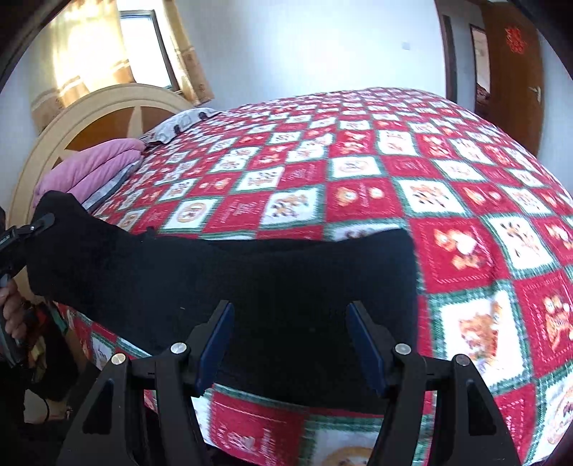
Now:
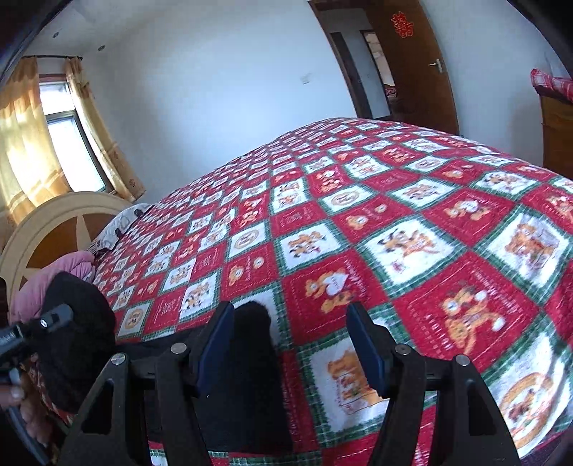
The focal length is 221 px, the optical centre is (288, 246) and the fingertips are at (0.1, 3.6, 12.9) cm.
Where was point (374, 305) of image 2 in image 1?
[502, 277]
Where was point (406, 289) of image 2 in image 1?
[522, 275]
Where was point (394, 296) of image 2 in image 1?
[514, 277]
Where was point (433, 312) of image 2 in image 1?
[538, 303]
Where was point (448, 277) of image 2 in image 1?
[549, 281]
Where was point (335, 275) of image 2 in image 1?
[463, 235]
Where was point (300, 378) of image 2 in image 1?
[430, 328]
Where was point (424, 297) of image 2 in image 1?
[533, 289]
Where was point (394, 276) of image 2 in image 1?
[514, 259]
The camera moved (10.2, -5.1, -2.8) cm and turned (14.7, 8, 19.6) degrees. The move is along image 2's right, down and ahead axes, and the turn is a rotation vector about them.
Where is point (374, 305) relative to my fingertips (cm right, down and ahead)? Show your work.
Same point in image 1: (502, 277)
Lens distortion: too large to triangulate
Estimated depth ≈ 17.7 cm
Right of the camera ≈ 7.5 cm
Down from the camera ≈ 5.1 cm
From the fingertips = (right, down, depth) − fingertips = (7.5, 5.1, 17.7) − (0.1, 3.6, 12.9) = (7.4, 1.5, 4.8) cm
Between the fingers? no
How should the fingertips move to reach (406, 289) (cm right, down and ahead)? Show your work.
Same point in image 1: (522, 275)
Lens distortion: too large to triangulate
Estimated depth ≈ 17.1 cm
Right of the camera ≈ 10.3 cm
Down from the camera ≈ 3.7 cm
From the fingertips = (right, down, depth) − fingertips = (10.3, 3.7, 17.1) − (0.1, 3.6, 12.9) = (10.2, 0.1, 4.2) cm
Between the fingers? no
